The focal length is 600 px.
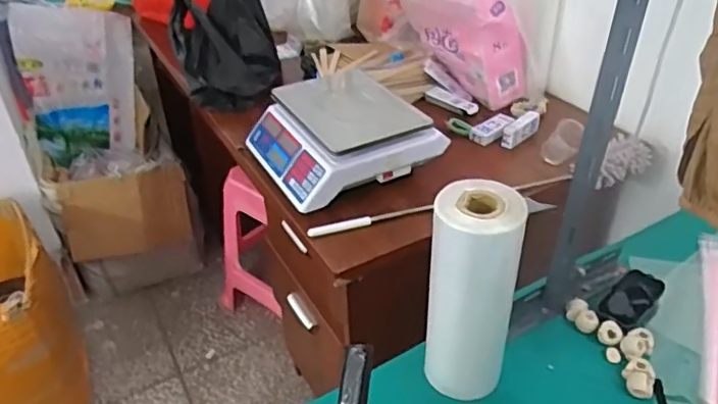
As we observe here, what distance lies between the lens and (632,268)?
0.874 m

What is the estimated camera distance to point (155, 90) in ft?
6.688

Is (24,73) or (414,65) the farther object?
(24,73)

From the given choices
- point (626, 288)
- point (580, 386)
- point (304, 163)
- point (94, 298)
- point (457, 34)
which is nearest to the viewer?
point (580, 386)

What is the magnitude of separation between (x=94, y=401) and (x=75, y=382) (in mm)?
145

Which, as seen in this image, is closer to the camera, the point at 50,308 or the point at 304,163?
the point at 304,163

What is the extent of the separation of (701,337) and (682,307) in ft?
0.179

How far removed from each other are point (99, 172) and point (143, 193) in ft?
0.429

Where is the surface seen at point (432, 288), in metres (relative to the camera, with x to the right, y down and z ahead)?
(0.081, 0.094, 0.658)

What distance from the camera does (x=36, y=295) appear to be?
4.391ft

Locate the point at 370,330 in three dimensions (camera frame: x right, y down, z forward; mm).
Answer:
(20, 219, 1033)

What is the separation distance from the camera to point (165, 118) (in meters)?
2.093

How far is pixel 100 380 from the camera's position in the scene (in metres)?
1.663

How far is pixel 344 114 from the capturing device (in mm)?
1055

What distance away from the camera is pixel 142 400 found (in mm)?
1651

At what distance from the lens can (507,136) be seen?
3.851ft

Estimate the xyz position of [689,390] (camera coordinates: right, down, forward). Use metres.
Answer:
(0.386, 0.219, 0.703)

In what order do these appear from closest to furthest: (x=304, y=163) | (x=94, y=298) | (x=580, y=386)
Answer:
(x=580, y=386), (x=304, y=163), (x=94, y=298)

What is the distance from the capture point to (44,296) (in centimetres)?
136.3

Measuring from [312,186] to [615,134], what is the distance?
0.570 metres

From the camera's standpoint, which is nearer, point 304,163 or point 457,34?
point 304,163

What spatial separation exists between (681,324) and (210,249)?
5.126ft

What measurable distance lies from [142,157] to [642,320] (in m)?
1.406
